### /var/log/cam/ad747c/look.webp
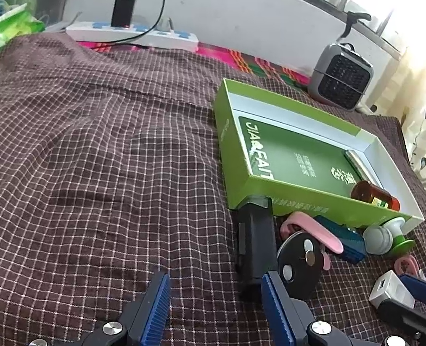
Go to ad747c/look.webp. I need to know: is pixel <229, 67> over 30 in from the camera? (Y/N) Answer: N
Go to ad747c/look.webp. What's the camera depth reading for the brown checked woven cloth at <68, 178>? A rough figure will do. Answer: approximately 6 in
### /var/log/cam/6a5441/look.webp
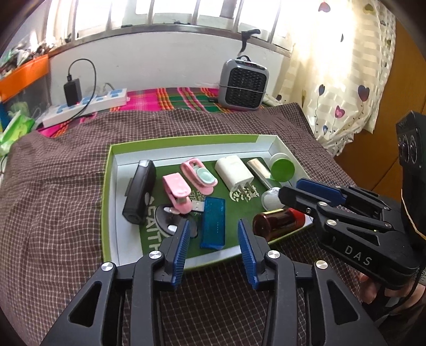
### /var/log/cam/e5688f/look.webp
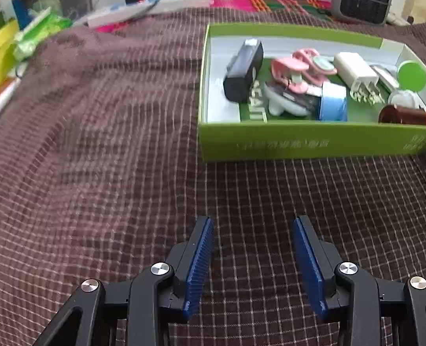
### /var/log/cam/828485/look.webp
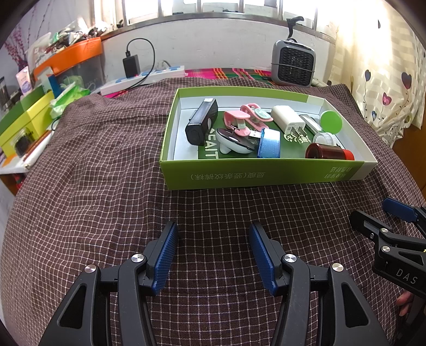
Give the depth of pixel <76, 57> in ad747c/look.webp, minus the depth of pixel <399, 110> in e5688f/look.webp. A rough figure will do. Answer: 5 in
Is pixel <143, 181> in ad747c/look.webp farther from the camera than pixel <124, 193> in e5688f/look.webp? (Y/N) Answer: Y
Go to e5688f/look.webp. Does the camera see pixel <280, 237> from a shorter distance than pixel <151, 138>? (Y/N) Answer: Y
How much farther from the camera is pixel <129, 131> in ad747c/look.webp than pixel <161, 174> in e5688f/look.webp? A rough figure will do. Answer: 2 in
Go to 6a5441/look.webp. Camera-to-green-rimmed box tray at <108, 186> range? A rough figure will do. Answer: approximately 5 in
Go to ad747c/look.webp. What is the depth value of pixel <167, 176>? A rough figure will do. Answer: approximately 7 in
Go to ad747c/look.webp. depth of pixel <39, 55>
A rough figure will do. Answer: approximately 10 in
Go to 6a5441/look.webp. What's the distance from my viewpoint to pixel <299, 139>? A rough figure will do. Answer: approximately 13 in
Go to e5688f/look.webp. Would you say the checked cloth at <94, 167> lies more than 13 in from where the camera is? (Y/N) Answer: N
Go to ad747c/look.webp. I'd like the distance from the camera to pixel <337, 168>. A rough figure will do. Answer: approximately 11 in
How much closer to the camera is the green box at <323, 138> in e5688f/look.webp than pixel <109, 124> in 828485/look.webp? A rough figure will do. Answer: 3 in
